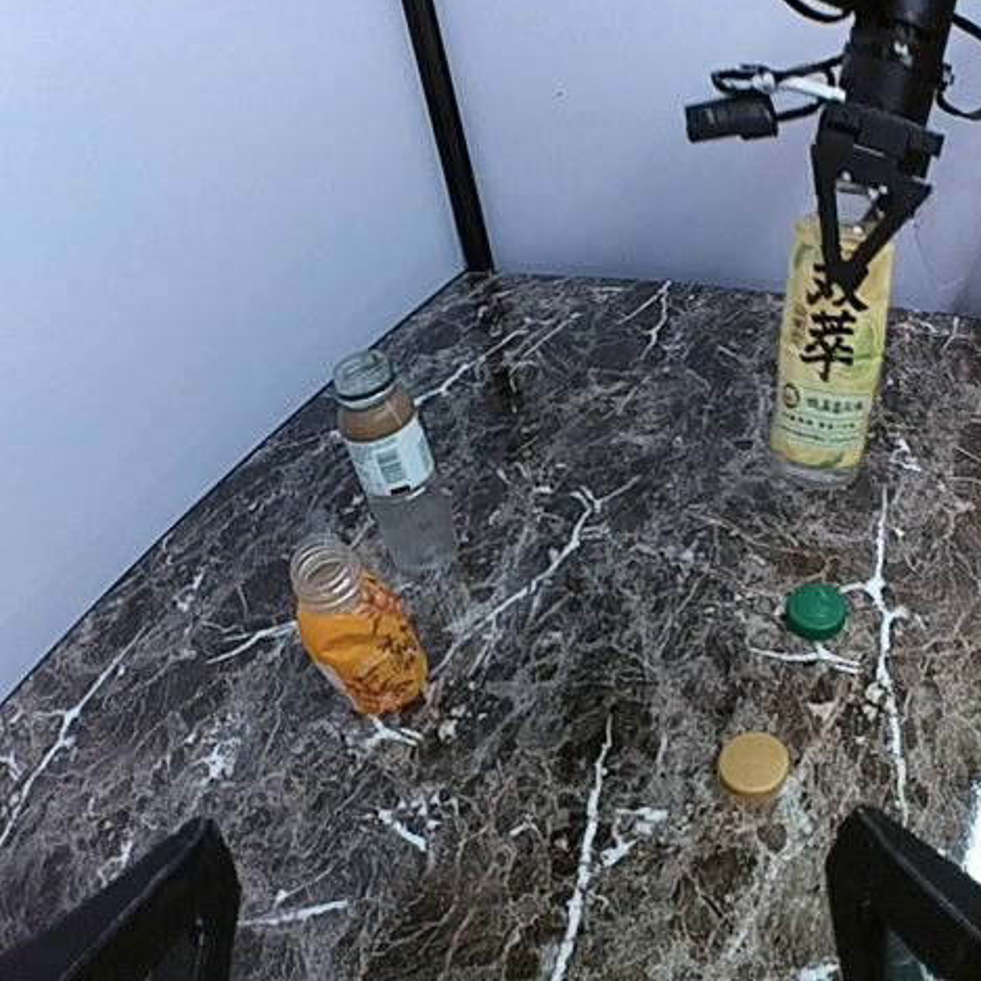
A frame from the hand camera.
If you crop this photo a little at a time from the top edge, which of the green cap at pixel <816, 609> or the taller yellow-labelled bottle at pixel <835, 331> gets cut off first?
The taller yellow-labelled bottle.
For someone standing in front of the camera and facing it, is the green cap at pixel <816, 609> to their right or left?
Left.
